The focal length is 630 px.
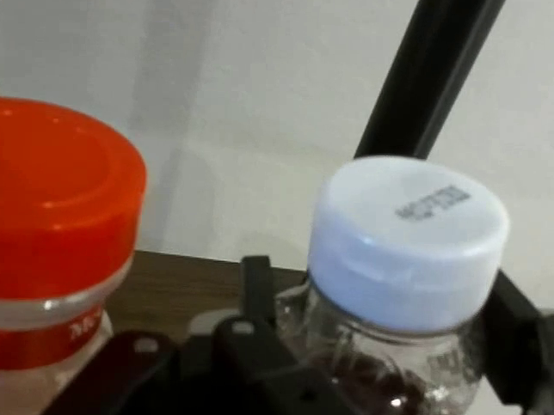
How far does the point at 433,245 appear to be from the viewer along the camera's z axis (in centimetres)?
13.2

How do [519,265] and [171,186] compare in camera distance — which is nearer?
[171,186]

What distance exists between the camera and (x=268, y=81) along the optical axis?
40.8 centimetres

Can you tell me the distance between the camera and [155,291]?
309 millimetres

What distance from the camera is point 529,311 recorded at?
136 mm

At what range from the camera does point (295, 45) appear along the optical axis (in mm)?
399

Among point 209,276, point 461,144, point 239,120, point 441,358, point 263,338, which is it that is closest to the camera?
point 263,338

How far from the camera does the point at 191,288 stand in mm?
317

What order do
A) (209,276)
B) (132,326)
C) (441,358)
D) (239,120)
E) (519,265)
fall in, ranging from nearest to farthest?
(441,358)
(132,326)
(209,276)
(239,120)
(519,265)

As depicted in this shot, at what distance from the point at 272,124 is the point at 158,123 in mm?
75

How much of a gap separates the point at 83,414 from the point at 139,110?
1.072ft

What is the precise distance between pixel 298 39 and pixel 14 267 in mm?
305

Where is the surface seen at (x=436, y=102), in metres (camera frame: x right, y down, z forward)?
(0.063, -0.042, 0.255)

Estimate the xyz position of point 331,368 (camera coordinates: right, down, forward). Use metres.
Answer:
(0.013, 0.037, 0.144)

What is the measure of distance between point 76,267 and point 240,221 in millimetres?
333

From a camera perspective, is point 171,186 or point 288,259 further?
point 288,259

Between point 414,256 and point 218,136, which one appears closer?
point 414,256

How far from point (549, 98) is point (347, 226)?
36.3 cm

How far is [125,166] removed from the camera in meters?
0.145

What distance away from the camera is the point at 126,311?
0.961ft

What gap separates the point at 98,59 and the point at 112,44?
1.3 centimetres

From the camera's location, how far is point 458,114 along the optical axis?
1.446ft

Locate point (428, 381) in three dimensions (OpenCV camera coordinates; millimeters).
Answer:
(35, 40, 144)
